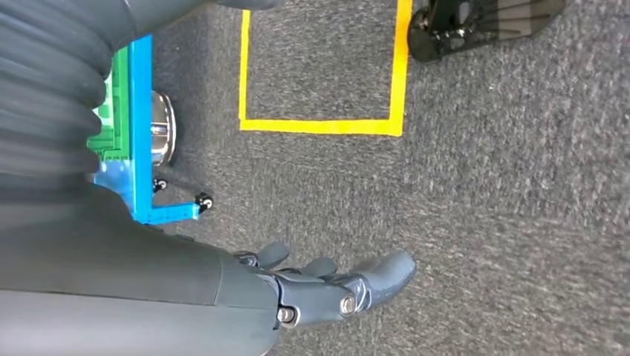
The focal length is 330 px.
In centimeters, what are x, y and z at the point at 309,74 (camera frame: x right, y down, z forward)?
(-1.6, -30.5, 98.4)

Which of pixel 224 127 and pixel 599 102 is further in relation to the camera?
pixel 224 127

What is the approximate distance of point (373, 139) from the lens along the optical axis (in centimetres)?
85.2

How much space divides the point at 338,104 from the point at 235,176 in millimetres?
543

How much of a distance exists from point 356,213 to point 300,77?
445mm

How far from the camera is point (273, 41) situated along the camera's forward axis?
3.529ft

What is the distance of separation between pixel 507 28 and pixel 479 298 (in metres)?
0.542

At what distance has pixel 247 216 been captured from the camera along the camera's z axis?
1228mm

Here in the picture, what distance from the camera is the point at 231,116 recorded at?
1.259 m

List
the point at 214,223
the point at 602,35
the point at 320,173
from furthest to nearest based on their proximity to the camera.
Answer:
the point at 214,223 → the point at 320,173 → the point at 602,35

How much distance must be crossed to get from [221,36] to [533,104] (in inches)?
42.95

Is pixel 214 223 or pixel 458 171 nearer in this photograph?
pixel 458 171

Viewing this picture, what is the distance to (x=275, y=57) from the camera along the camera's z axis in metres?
1.075

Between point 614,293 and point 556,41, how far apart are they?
0.445 meters

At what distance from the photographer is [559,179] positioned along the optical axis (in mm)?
595

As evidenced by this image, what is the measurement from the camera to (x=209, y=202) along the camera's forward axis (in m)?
1.390

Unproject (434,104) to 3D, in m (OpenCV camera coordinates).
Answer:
(0.267, -0.164, 0.742)

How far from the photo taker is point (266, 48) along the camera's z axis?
3.610ft

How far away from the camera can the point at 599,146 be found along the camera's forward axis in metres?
0.556

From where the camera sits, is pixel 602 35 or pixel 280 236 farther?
pixel 280 236

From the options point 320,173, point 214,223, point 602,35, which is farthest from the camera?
point 214,223

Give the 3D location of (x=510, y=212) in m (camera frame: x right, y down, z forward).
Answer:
(0.385, 0.070, 0.651)

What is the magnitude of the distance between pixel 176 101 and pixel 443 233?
4.323 ft
